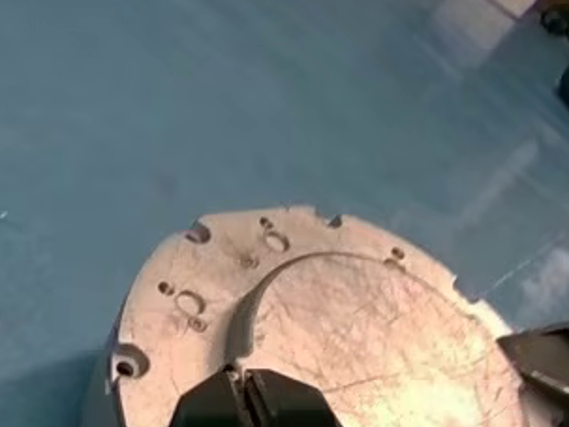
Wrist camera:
Q1. Is point [239, 102] further away from the camera than point [522, 426]?
a: No
b: Yes
A1. b: Yes

Q2. Which is the more distant of point [199, 309] and point [70, 83]?
a: point [70, 83]
b: point [199, 309]
A2. a: point [70, 83]

Q3. How far into the scene is point [207, 6], counting from the camera?
a: 43.1 in
b: 25.1 in
c: 14.6 in
A3. c: 14.6 in

Q4. Estimate depth: point [316, 412].
a: 3.1 in
b: 5.7 in
A4. a: 3.1 in

Q5. depth from camera for point [151, 395]
a: 28.3 in
b: 15.0 in
c: 4.2 in
d: 7.9 in
A5. c: 4.2 in

Q6. Find the distance between point [207, 6] and point [239, 102].
a: 1.7 in
b: 3.5 in
A6. b: 3.5 in

